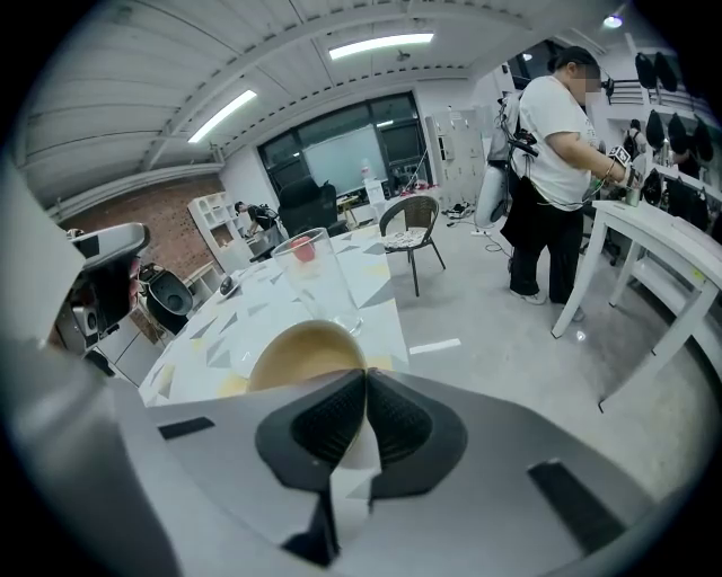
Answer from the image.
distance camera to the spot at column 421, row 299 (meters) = 1.34
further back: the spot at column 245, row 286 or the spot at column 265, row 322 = spot at column 245, row 286
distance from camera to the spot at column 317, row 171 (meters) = 3.33
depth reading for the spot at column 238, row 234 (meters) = 3.22
